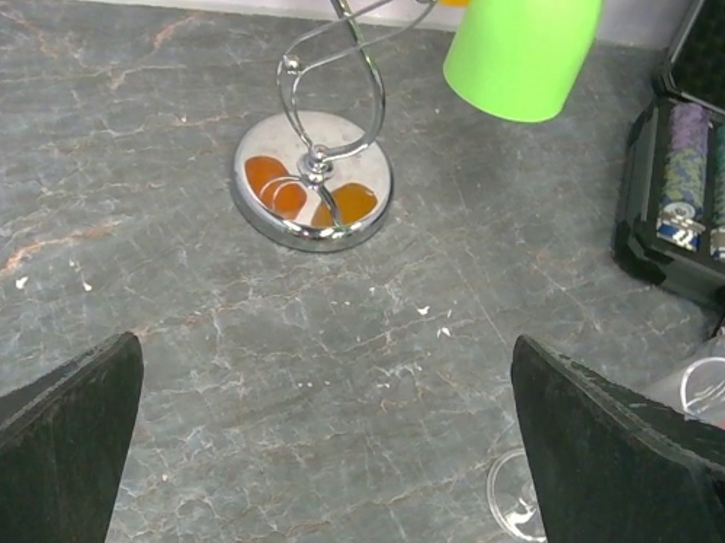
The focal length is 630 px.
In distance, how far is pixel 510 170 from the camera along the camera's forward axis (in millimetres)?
632

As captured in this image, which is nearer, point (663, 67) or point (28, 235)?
point (28, 235)

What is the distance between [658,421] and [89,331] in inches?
17.09

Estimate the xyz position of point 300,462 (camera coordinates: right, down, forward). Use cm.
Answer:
(-4.5, 13.6, 44.3)

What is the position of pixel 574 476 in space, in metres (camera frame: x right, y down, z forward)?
(0.038, 0.037, 0.113)

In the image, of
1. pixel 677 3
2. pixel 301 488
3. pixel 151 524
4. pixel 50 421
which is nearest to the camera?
pixel 50 421

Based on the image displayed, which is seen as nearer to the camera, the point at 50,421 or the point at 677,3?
the point at 50,421

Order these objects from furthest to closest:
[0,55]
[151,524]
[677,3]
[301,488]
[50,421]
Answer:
[677,3] → [0,55] → [301,488] → [151,524] → [50,421]

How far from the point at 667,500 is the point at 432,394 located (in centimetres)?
41.6

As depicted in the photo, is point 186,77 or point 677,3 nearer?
point 186,77

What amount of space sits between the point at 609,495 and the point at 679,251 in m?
0.514

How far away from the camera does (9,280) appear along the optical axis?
0.458 meters

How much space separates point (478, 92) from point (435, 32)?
14.06 inches

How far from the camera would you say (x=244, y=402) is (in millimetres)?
455

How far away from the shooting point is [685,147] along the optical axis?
0.609m

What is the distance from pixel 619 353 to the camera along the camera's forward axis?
1.814 ft

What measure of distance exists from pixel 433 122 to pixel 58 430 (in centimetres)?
58.0

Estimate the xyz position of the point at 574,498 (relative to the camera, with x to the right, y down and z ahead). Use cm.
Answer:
(3.8, 4.1, 11.3)

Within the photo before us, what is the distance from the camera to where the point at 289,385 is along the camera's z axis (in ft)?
1.539

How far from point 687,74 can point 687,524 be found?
2.283ft

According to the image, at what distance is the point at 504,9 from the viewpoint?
1.183 feet

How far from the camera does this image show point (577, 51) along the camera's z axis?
37.6 centimetres

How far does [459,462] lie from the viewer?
471mm
